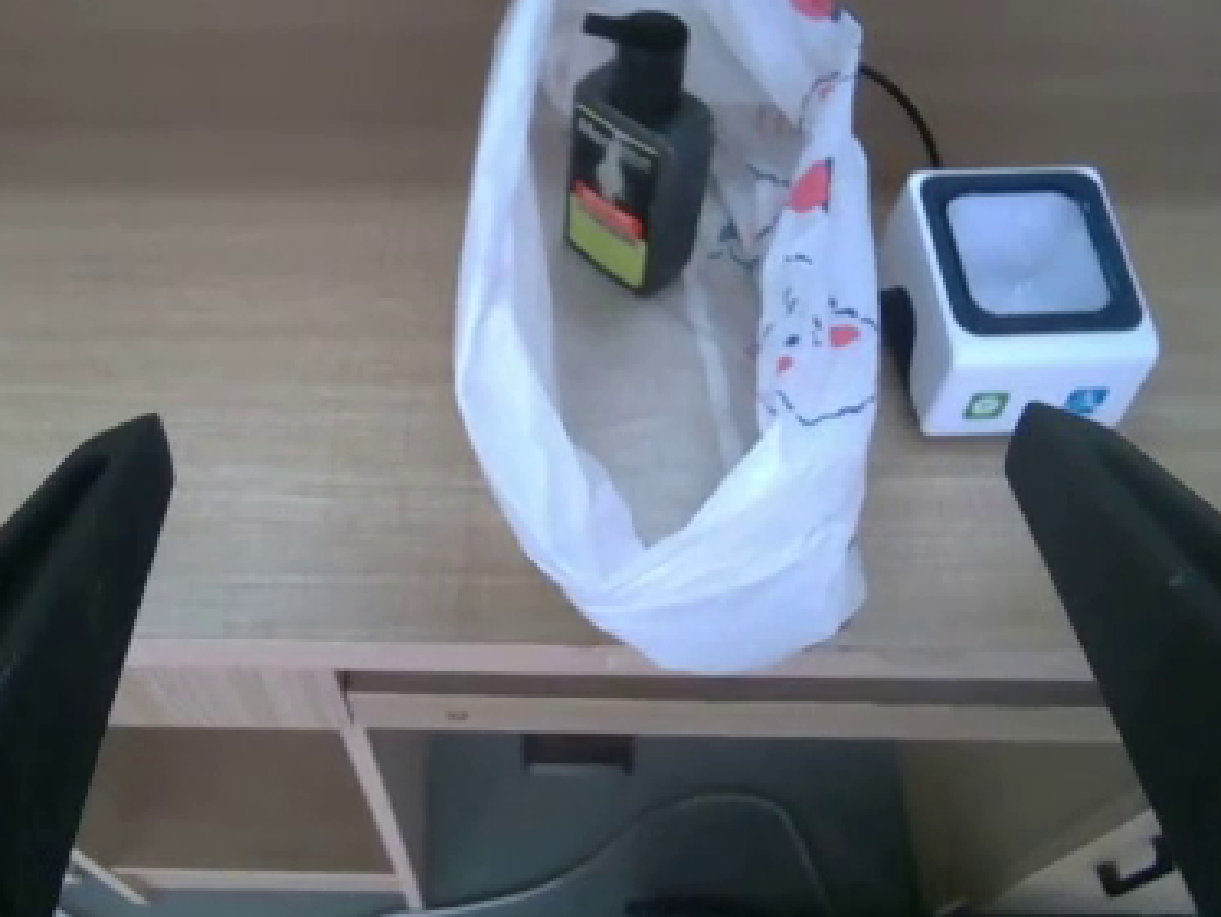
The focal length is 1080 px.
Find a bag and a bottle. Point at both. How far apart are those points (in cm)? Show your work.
Bag: at (669, 411), depth ~ 50.6 cm
Bottle: at (639, 119), depth ~ 46.8 cm
Gap in the image plane ~ 12.6 cm
Depth gap = 50.6 - 46.8 = 3.8 cm
Total distance = sqrt(gap in the image plane**2 + depth gap**2) = sqrt(12.6**2 + 3.8**2) = 13.2 cm
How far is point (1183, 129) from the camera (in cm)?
62.1
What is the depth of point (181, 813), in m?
1.017
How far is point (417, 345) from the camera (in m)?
0.529
